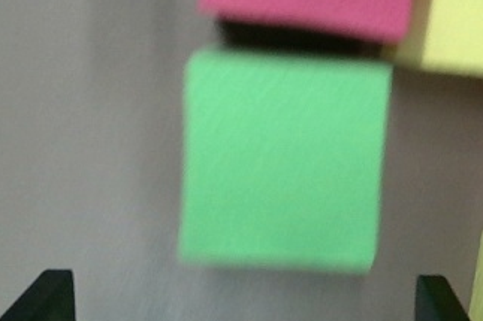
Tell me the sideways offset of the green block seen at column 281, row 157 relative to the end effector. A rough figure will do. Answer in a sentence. The horizontal offset in the image from the tool tip to the green block seen at column 281, row 157 is 1 centimeter to the right.
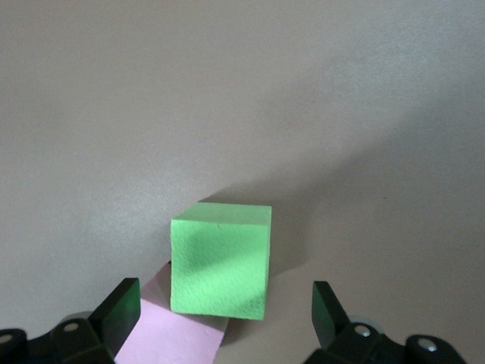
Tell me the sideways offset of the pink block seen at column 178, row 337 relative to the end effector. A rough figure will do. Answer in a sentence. The horizontal offset in the image from the tool tip to the pink block seen at column 178, row 337 is 3 centimeters to the left.
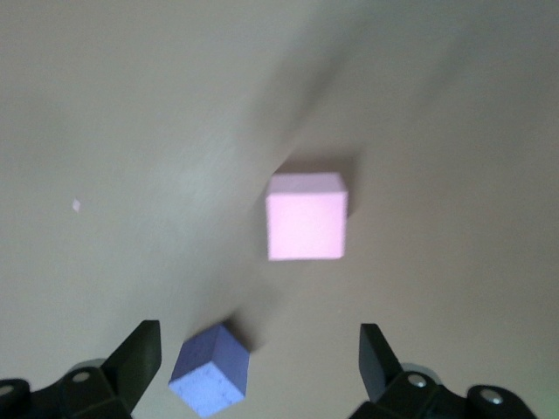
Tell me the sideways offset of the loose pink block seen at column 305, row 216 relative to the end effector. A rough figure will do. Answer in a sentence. The horizontal offset in the image from the tool tip to the loose pink block seen at column 305, row 216 is 3 centimeters to the right.
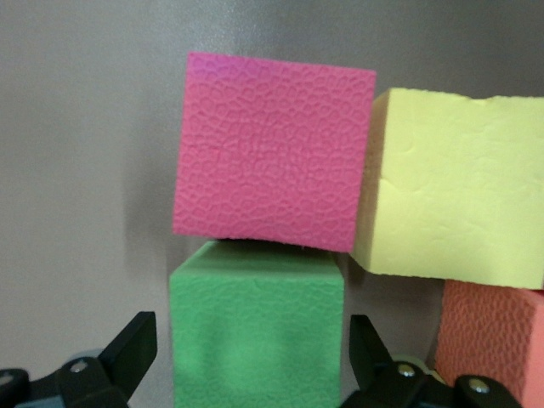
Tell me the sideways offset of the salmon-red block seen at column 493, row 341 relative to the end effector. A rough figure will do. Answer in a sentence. The horizontal offset in the image from the tool tip to the salmon-red block seen at column 493, row 341 is 10 centimeters to the right.
